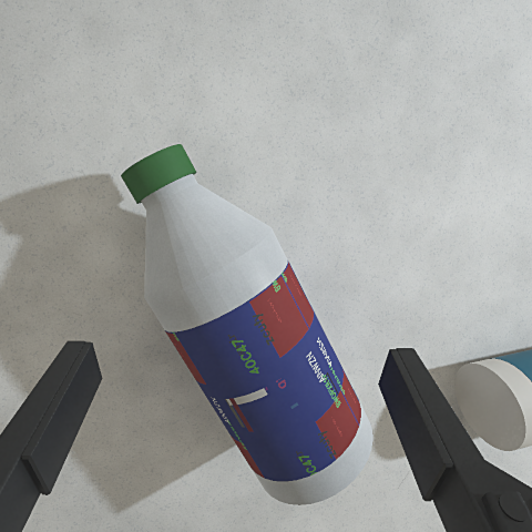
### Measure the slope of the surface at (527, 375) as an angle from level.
62 deg.

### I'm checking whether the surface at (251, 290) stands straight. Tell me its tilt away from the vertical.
75 deg.

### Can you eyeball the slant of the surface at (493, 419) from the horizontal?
90 deg.

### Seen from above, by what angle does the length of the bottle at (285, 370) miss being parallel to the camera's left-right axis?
62 deg.

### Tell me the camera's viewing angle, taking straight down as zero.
16 deg.

